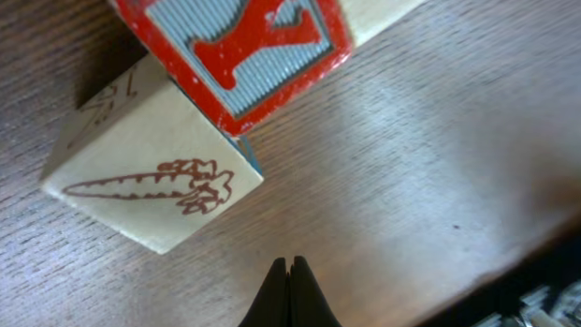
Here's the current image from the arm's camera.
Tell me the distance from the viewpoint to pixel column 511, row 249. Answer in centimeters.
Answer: About 21.6 cm
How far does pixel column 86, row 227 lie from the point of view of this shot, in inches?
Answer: About 3.7 in
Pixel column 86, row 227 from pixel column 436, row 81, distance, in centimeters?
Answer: About 12.7 cm
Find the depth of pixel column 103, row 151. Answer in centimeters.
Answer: About 5.6 cm
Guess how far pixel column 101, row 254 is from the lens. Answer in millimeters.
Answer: About 102 mm
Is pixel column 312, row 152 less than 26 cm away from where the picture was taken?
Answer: Yes
